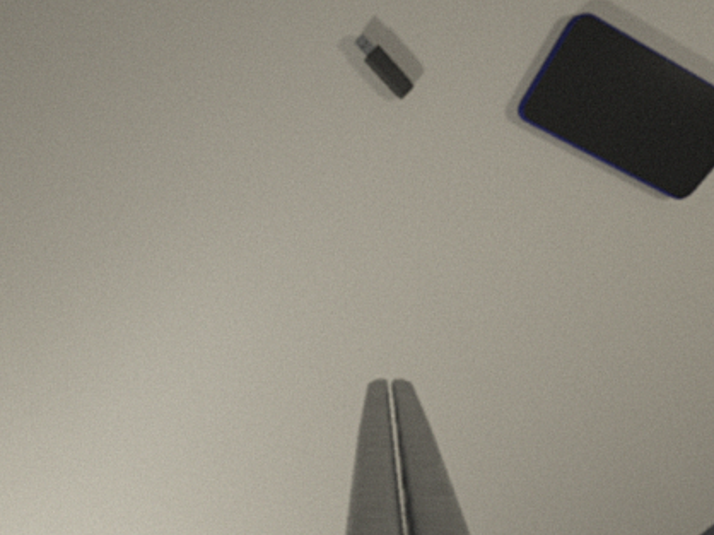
What's the distance from my viewpoint to the phone?
25.7 centimeters
Quick check: fingertips to the plug, along the approach axis, how far?
18.7 centimeters
Should the hand be moved left or right to match up with the phone?
right
left shift needed to align gripper with the point at (296,125)?
yes
Which direction, left or right, aligns the end effector with the point at (304,412)?
left
